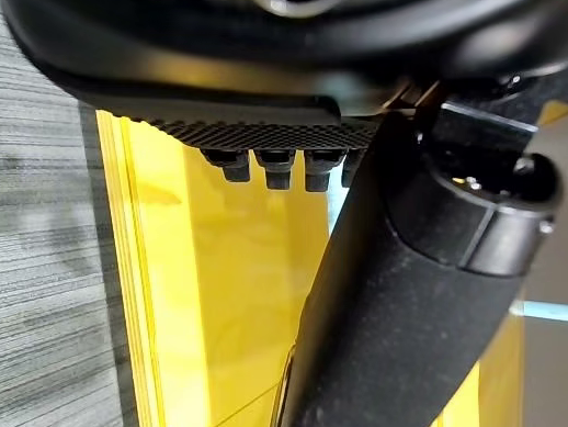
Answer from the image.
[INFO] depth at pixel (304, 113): 6 centimeters
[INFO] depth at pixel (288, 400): 9 centimeters
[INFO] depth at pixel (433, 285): 6 centimeters
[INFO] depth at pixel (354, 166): 14 centimeters
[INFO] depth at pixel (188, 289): 51 centimeters
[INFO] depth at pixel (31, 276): 54 centimeters
